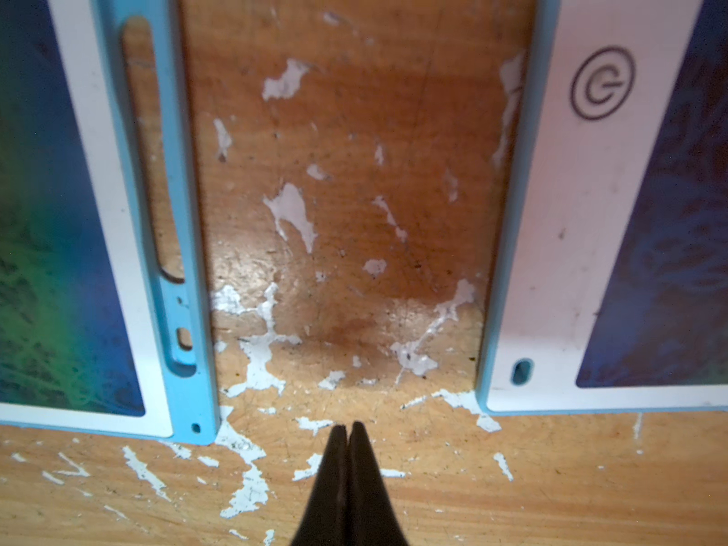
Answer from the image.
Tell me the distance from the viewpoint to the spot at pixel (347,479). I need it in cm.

7.5 cm

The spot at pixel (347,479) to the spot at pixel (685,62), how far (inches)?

4.5 in

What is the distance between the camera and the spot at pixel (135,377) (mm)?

101 mm

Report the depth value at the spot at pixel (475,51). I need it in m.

0.068 m

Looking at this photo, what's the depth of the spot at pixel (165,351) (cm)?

9.7 cm

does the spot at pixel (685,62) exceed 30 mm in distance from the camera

yes

